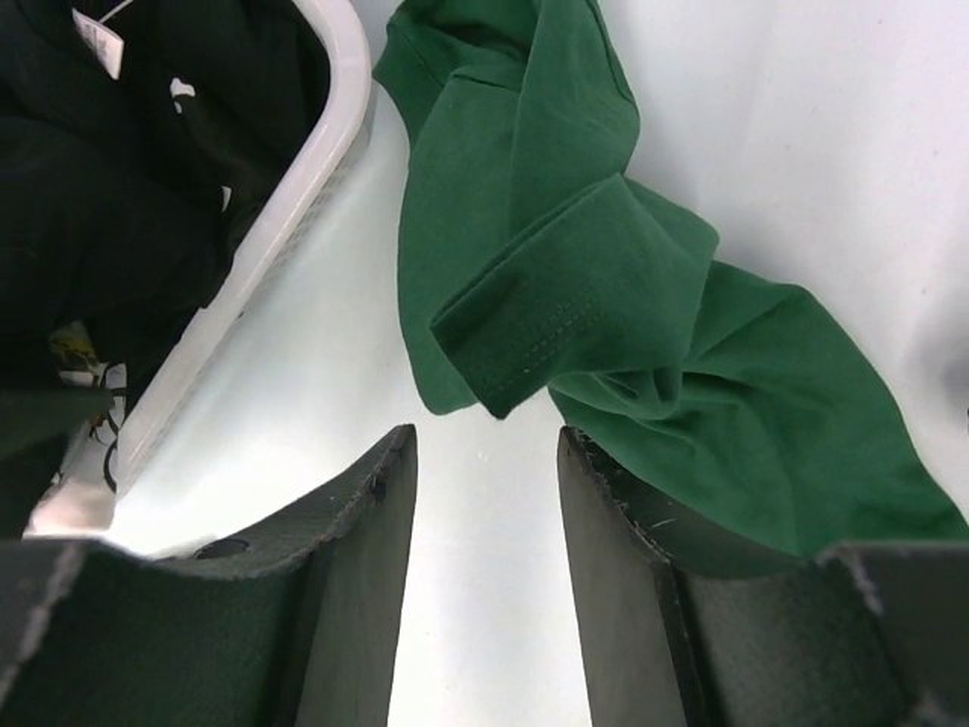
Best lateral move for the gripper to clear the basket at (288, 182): right.
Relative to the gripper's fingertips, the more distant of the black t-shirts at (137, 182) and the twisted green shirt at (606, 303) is the black t-shirts.
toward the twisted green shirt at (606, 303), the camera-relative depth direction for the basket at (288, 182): closer
